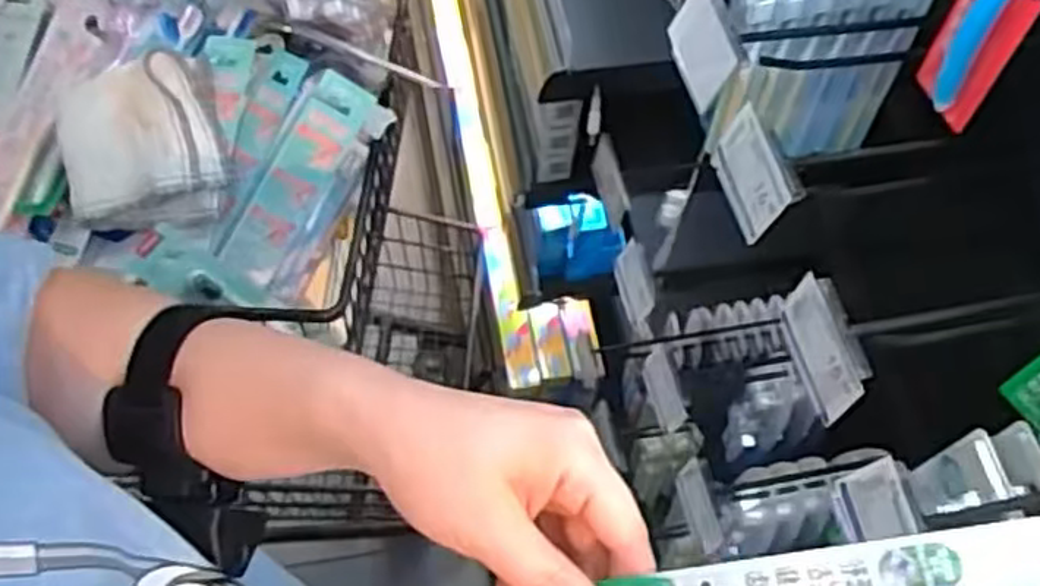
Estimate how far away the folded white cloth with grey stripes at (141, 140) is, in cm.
72.5
